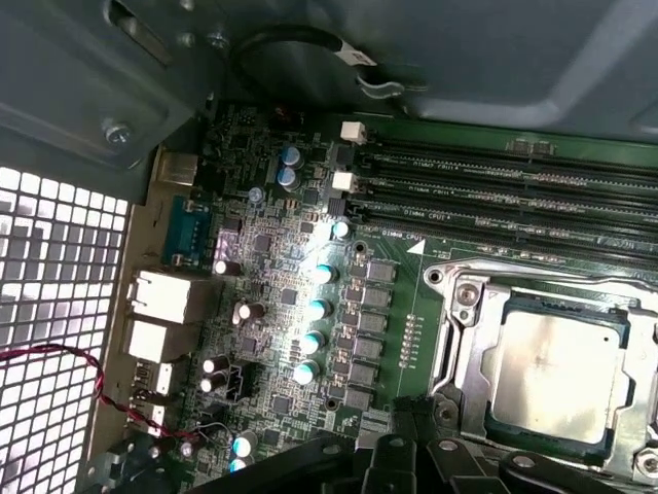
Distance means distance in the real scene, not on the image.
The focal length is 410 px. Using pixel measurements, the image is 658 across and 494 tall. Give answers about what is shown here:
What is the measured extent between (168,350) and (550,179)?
0.538ft

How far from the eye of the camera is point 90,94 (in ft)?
0.35

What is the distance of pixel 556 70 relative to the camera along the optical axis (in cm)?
12.3

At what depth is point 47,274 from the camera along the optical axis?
127 mm

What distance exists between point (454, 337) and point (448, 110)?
89 mm

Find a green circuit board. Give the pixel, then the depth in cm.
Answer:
[267,300], 17.8 cm

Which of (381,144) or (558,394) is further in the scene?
(381,144)

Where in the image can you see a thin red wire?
[71, 350]

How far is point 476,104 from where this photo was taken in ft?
0.51

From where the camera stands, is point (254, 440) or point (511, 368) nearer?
point (511, 368)

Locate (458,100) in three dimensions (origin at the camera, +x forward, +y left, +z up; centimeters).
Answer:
(15.6, -5.0, 5.9)

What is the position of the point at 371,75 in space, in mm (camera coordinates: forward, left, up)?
(146, -16, 65)

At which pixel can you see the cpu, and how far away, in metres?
(555, 369), 0.145 metres

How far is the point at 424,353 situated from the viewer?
6.39 inches

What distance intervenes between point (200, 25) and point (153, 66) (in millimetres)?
22

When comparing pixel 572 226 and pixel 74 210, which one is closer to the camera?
pixel 74 210

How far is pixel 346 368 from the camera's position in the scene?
16.8 centimetres

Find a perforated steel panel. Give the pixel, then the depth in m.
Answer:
[51,257], 0.127 m

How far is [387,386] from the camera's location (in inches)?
6.49

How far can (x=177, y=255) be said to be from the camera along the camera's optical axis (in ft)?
0.59
